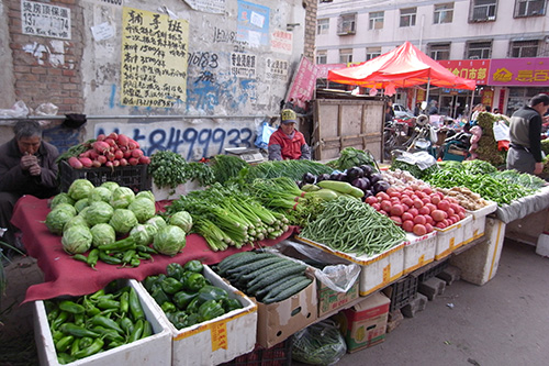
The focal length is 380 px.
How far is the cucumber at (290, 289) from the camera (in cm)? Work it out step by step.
Edge pixels: (262, 302), (310, 278)
Physical span ≈ 36.5 cm
Span in pixels = √((310 - 262)² + (302 - 278)²) = 54 px
Depth = focal length · physical span / span in pixels = 380 · 36.5 / 54 = 256.9 cm
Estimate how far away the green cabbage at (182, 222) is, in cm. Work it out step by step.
Edge pixels: (169, 216), (191, 228)
Physical span ≈ 20.2 cm
Span in pixels = √((191 - 169)² + (228 - 216)²) = 25 px
Depth = focal length · physical span / span in pixels = 380 · 20.2 / 25 = 307.0 cm
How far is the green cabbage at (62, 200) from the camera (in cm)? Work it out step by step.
Edge pixels: (49, 206), (74, 201)
Physical span ≈ 22.6 cm
Span in pixels = √((74 - 49)² + (206 - 201)²) = 25 px
Depth = focal length · physical span / span in pixels = 380 · 22.6 / 25 = 343.5 cm
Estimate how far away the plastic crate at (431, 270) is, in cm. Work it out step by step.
Edge pixels: (418, 284), (447, 258)
Physical span ≈ 47.2 cm
Span in pixels = √((447 - 418)² + (284 - 258)²) = 39 px
Depth = focal length · physical span / span in pixels = 380 · 47.2 / 39 = 459.9 cm
